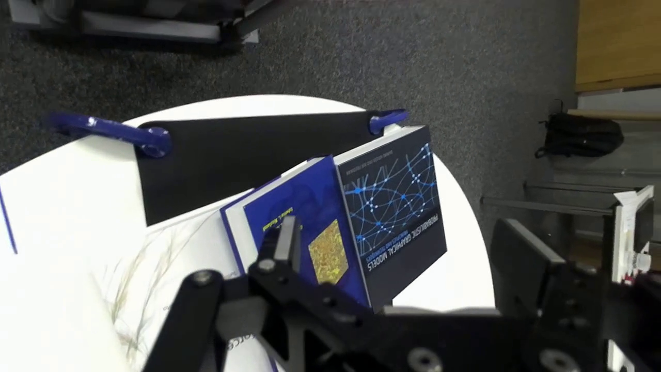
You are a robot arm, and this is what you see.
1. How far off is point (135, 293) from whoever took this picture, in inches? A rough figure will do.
13
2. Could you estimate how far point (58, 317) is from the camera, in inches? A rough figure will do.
13
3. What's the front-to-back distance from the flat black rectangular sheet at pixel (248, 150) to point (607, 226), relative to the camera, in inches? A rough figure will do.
54
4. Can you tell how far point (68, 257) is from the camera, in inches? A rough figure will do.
13
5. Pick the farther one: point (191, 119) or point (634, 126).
point (634, 126)
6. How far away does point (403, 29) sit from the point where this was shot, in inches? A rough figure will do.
67
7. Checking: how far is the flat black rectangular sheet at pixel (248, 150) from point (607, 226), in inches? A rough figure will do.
82
